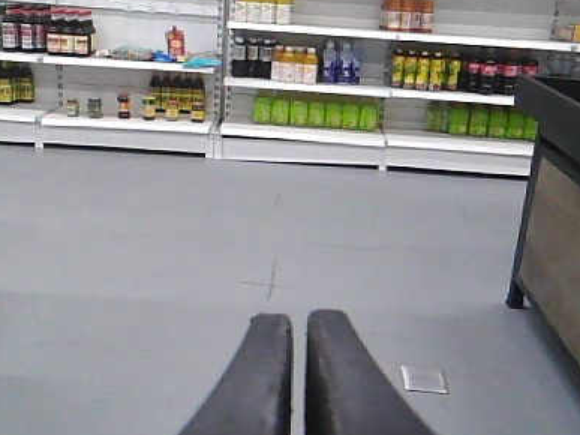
[request] camera to point (420, 6) distance pls
(in feet)
[reply] 12.7 ft
[request] What is the distance between the camera and point (38, 330)? (in feet)
[reply] 6.9 ft
[request] Please tell me the depth of point (272, 20) as seen from the camera. (in feet)
[reply] 12.4 ft
[request] Estimate how far from the lens point (349, 77) is. (in feet)
[reply] 12.9 ft
[request] If you stretched a string from point (420, 6) straight to point (522, 30), how long would it be? (in feet)
[reply] 2.0 ft
[request] What's the distance to point (522, 30) from the camera position? (in feet)
[reply] 13.3 ft
[request] How far are point (38, 330) and point (272, 20) from each other? (in feet)
[reply] 7.3 ft
[request] Find the distance between point (239, 98) and the camera. (in feet)
[reply] 13.6 ft
